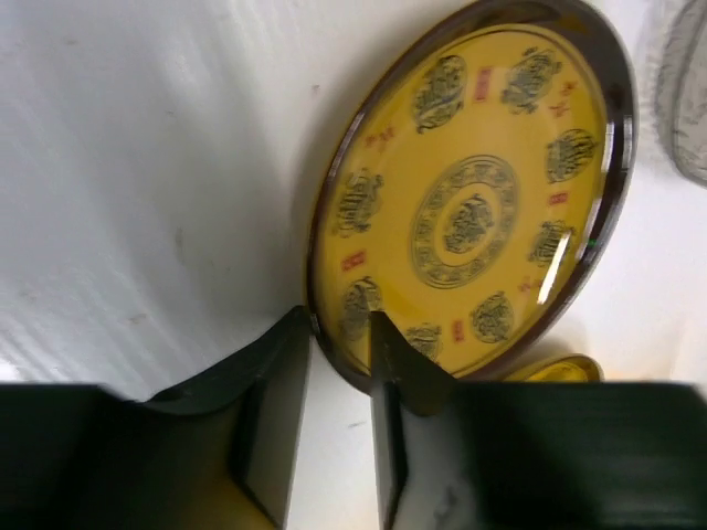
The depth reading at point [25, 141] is 4 inches.
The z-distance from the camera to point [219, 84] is 4 inches.
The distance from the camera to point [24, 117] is 4 inches.
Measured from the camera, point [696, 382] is 18 inches away.
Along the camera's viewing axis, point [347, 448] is 8 inches out.
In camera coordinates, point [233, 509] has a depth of 3 inches.
